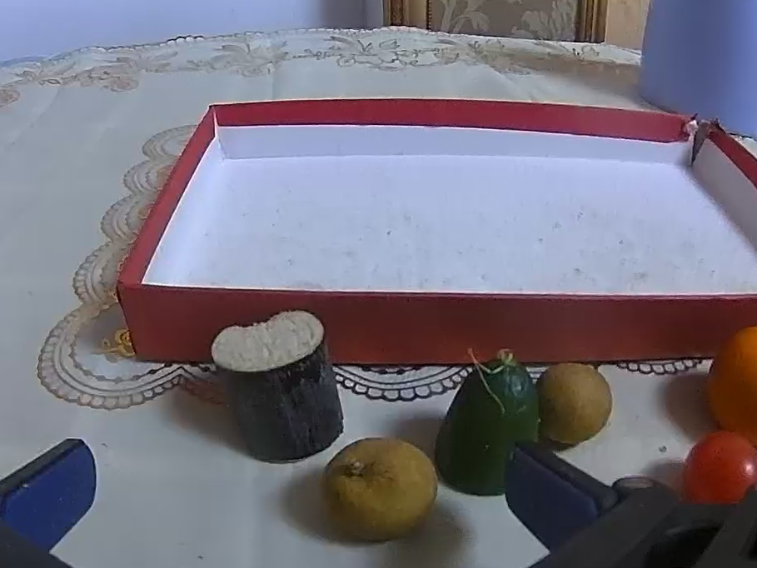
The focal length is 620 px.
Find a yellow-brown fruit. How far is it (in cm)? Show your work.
Location: (381, 489)
Edge pixels: (323, 489), (437, 489)
Size in the image = 437 - 323 = 114 px
True size ≈ 2.9 cm
Depth = focal length × true size / size in the image = 620 × 2.9 / 114 = 15.8 cm
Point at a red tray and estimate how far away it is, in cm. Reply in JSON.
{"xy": [485, 324], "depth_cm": 19.9}
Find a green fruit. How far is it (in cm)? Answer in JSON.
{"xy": [487, 430], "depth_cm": 15.9}
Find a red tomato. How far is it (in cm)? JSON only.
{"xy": [724, 465], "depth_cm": 14.1}
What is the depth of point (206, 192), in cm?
31.6
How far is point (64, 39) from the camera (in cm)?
87.0
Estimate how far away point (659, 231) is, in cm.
28.0
